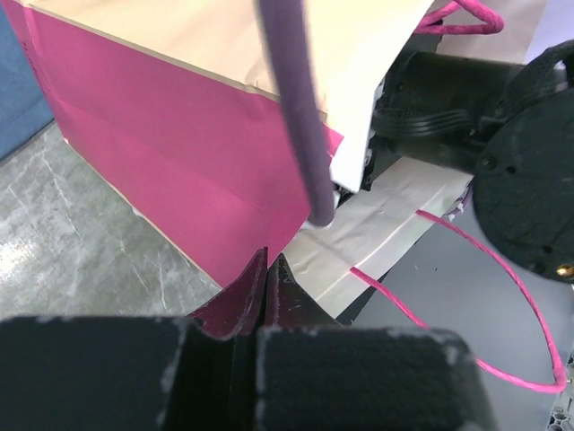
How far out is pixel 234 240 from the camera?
162mm

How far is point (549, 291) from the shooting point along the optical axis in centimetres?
62.2

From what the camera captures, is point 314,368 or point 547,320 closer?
point 314,368

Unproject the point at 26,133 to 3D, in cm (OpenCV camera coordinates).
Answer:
(-21.4, -7.0, 28.6)

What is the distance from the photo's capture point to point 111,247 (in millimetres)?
307

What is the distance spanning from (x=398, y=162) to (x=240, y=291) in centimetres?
16.9

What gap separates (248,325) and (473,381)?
0.166 feet

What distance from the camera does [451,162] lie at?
175 mm

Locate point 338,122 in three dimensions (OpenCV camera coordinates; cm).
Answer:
(1.7, -3.1, 11.5)

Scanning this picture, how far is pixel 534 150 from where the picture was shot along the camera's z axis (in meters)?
0.096

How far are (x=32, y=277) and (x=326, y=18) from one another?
0.292m

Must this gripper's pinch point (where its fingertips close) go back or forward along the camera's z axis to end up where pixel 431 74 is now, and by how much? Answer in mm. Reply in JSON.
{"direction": "forward", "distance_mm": 21}

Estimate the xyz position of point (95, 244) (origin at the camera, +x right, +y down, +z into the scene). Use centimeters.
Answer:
(-16.4, 2.3, 30.1)

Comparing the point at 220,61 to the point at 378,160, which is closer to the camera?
the point at 220,61

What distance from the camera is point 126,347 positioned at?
3.2 cm

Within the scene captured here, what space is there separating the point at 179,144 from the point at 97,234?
0.639 feet

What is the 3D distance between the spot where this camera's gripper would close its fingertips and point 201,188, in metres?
0.046

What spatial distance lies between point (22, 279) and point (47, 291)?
0.019 m

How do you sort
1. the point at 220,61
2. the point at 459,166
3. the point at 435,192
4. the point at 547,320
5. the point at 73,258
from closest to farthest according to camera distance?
the point at 220,61 < the point at 459,166 < the point at 435,192 < the point at 73,258 < the point at 547,320

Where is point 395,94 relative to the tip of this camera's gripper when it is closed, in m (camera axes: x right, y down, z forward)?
(0.062, -0.080, 0.027)

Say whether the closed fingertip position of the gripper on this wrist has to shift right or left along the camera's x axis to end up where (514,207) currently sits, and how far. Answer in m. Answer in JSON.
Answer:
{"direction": "right", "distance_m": 0.073}

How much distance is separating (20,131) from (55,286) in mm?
130

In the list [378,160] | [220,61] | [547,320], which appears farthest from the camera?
[547,320]

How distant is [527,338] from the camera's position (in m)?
0.567

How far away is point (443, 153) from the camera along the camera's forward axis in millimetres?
174

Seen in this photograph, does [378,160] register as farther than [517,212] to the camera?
Yes

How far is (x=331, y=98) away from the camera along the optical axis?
0.108 m
